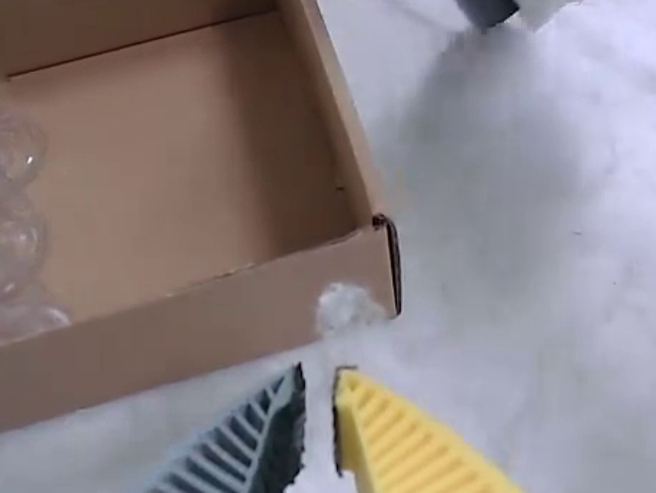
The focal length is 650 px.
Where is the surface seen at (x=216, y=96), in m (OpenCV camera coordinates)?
(-0.046, -0.062, 0.272)

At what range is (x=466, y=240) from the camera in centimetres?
22.6

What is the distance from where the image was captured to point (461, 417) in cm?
19.3

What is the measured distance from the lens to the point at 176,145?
0.261 m

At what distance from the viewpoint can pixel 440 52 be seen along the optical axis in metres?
0.267

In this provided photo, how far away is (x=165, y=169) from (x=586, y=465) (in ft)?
0.594

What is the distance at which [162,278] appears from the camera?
9.09 inches

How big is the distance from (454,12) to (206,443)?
0.755 ft

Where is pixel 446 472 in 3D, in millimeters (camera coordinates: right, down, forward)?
(19, 36, 102)

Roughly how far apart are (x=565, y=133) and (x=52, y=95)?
211 mm

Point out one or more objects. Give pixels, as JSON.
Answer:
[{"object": "small clear scrap", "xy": [347, 305]}]

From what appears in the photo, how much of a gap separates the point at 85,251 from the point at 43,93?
86 mm

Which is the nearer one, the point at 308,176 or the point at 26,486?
the point at 26,486

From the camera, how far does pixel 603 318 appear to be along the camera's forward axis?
206 mm

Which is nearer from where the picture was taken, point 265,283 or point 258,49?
point 265,283

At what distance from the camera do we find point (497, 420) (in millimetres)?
192

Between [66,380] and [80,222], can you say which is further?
[80,222]

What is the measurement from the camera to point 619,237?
221mm
